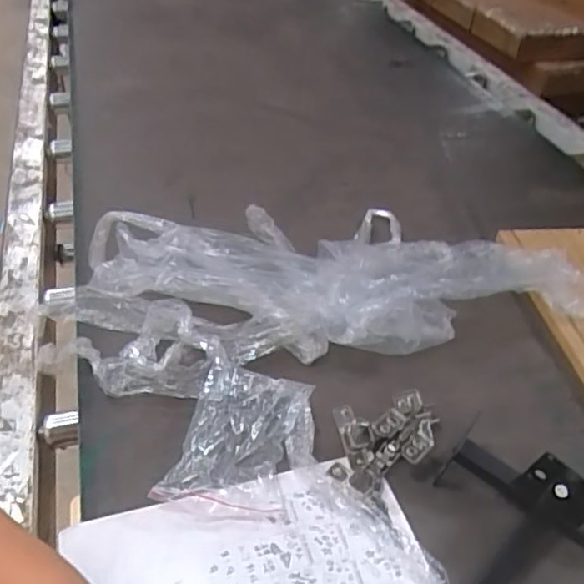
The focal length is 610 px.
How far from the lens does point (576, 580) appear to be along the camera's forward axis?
1.635ft

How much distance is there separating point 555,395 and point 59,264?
0.74 m

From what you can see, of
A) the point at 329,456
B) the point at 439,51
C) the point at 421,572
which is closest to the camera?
the point at 421,572

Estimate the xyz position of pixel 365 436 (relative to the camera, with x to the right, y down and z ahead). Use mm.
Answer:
(70, 138, 572)

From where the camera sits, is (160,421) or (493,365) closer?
(160,421)

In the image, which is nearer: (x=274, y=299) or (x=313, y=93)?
(x=274, y=299)

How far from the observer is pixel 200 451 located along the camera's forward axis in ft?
1.81

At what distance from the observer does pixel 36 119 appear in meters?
1.16

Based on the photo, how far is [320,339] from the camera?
66.9cm

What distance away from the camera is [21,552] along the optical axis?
25.0 cm

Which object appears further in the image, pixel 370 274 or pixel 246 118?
pixel 246 118

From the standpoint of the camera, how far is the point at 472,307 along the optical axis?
0.76m

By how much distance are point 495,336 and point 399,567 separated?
1.110ft

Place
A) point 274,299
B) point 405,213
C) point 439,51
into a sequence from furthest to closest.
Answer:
point 439,51 > point 405,213 > point 274,299

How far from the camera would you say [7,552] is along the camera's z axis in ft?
0.82

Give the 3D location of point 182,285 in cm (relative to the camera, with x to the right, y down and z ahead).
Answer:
(-11.8, -0.7, 65.6)

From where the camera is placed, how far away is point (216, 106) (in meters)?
1.37

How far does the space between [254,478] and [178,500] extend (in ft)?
0.23

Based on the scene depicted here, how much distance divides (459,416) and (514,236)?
0.36 m

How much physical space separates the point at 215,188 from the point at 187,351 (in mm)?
565

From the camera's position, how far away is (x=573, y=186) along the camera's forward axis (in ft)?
3.51

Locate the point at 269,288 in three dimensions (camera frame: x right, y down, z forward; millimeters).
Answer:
(-24, -4, 660)

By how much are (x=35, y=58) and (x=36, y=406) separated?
3.642 ft
